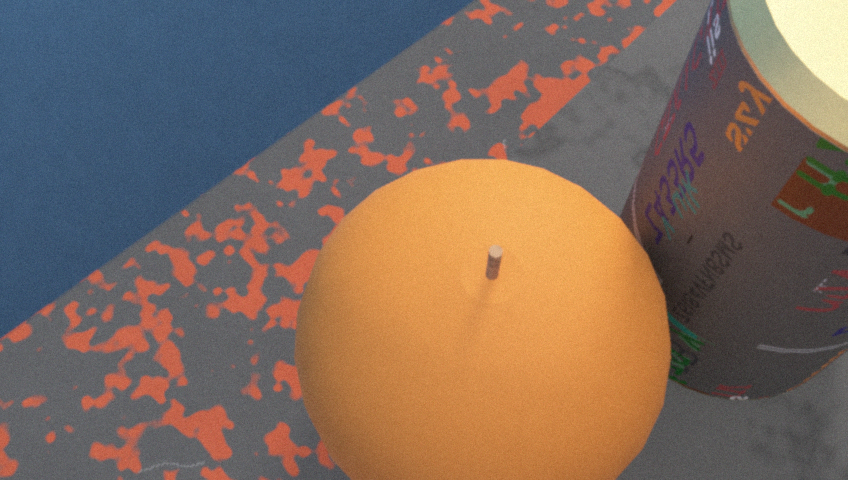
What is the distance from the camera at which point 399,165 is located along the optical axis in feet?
0.895

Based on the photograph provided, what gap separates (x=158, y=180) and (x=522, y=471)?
0.699 m

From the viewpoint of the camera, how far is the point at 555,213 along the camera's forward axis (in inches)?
7.16

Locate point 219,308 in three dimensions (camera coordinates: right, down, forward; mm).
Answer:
(-57, 19, 253)

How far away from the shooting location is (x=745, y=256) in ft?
0.571

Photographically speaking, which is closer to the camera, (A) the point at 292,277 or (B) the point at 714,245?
(B) the point at 714,245

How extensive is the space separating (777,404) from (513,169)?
0.344 feet

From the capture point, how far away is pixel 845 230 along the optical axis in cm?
15.2

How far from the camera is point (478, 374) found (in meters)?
0.167

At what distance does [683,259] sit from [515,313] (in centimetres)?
4.6

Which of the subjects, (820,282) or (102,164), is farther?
(102,164)

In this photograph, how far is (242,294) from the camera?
25.5 centimetres

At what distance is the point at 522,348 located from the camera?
168mm

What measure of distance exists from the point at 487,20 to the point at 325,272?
140 mm

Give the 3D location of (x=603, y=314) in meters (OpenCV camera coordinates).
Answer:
(0.034, 0.014, 0.174)

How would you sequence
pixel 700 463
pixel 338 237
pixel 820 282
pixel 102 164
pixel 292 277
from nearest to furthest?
pixel 820 282 → pixel 338 237 → pixel 700 463 → pixel 292 277 → pixel 102 164

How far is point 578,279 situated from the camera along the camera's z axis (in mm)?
174

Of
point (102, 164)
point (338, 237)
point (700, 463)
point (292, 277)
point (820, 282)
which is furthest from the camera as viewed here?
point (102, 164)

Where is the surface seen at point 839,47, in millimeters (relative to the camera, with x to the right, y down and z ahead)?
(63, -29, 139)

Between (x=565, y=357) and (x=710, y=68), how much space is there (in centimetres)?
5.8

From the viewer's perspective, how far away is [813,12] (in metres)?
0.142

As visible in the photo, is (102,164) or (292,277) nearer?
(292,277)

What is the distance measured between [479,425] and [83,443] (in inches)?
4.80
